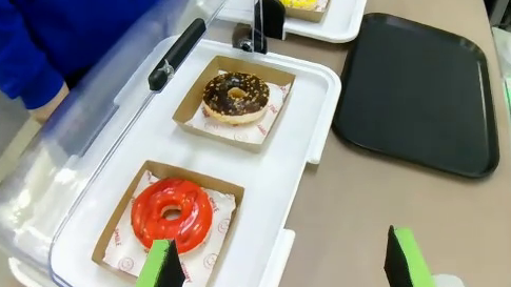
Prompt: So in this shot, is the black tray at x=416, y=100 right or left of the chocolate donut at x=236, y=98?
Response: Right

Prompt: Across the image, toward the red donut at x=171, y=195, which way does the white tray at x=339, y=26 need to go? Left or right?
Response: Left

Prompt: Which way does the black tray at x=416, y=100 have to go in the picture to reach the white tray at x=339, y=26? Up or down?
Response: Up

Prompt: hey, quick one: if someone slid the white tray at x=339, y=26 over to the red donut at x=171, y=195, would it be getting closer to the camera or farther from it?
Response: Closer

